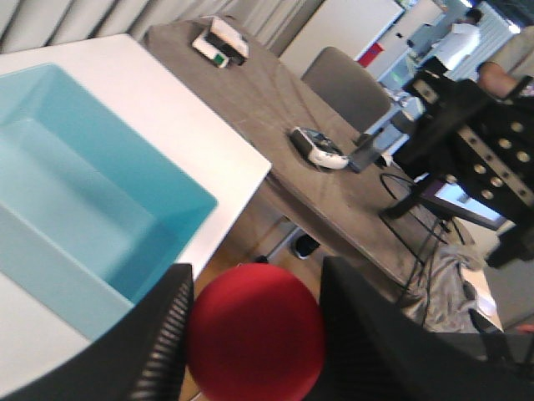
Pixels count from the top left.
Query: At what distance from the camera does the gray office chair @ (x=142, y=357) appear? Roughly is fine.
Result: approximately 7 cm
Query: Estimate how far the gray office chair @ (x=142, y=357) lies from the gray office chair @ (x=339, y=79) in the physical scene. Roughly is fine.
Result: approximately 208 cm
